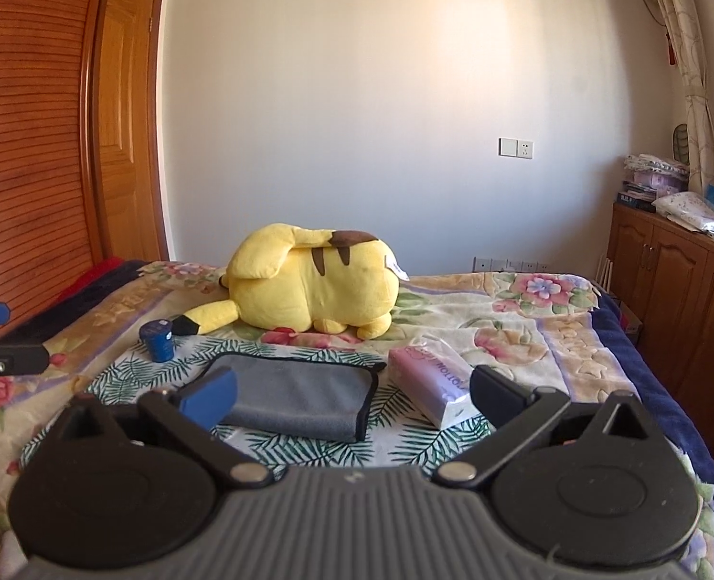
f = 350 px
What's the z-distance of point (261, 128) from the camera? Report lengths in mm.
About 1554 mm.
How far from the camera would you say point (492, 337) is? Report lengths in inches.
About 27.7 in.
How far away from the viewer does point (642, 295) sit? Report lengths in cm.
About 114.6 cm.
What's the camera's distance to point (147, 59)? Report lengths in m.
About 1.363 m.
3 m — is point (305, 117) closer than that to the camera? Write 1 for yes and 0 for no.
1
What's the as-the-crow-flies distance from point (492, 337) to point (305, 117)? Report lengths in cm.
About 132.1 cm.
